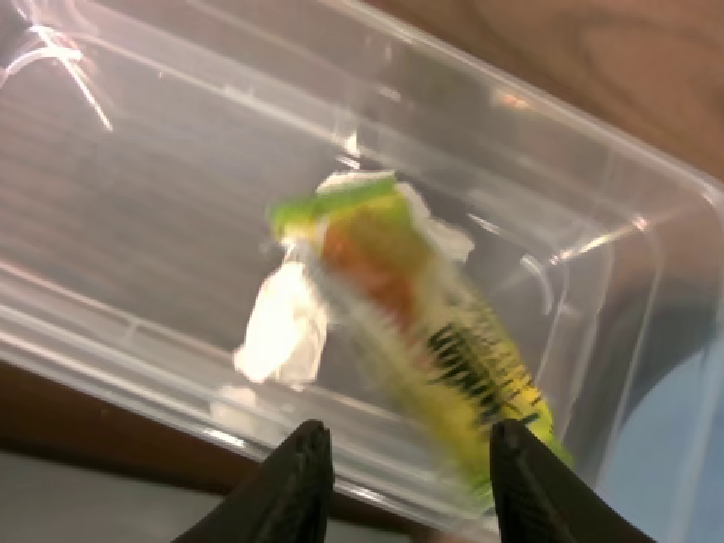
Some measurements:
The z-distance from the camera to point <71, 124> is 23.9 cm.
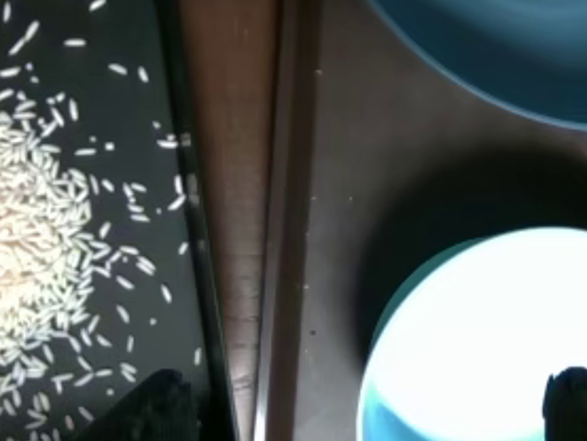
The z-distance from the camera to point <270, 37> is 23.9 cm.
